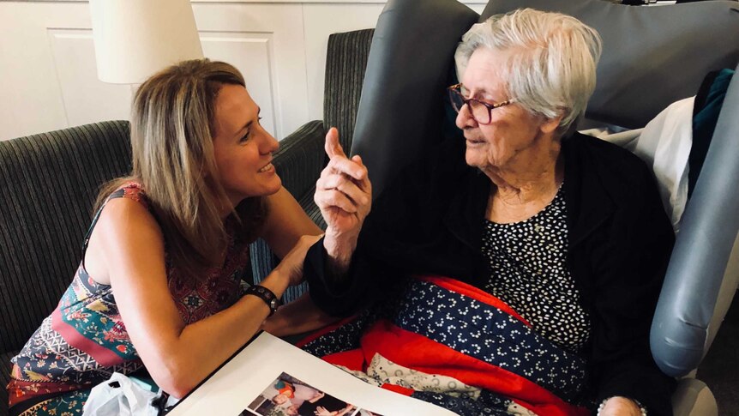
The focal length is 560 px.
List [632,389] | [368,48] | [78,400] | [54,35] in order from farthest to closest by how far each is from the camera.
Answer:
[54,35] → [368,48] → [78,400] → [632,389]

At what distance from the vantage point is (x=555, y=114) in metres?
1.01

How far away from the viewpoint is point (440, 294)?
1.07m

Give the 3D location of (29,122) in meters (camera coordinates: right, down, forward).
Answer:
(-1.67, -0.42, 2.73)

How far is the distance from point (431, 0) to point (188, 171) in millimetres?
629

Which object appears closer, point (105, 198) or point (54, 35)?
point (105, 198)

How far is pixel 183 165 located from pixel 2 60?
88.8 inches

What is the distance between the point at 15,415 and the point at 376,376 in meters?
0.70

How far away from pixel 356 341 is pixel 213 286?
0.31 meters

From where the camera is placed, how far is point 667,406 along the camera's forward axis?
0.90 m

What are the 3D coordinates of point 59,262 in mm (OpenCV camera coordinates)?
(-795, 139, 1429)

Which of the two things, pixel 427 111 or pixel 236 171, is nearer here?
pixel 236 171

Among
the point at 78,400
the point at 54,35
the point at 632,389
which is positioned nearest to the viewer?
the point at 632,389

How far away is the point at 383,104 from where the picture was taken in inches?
45.9

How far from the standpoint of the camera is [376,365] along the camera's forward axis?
1.08 m

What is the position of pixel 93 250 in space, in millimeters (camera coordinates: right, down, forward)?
(-501, 78, 1008)

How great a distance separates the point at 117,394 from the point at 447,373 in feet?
1.92

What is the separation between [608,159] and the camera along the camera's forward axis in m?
1.08

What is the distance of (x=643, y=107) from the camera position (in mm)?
1166

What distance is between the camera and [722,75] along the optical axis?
1.01m

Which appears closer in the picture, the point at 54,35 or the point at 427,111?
the point at 427,111

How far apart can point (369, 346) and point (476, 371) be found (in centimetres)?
22

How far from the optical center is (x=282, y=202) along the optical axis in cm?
125
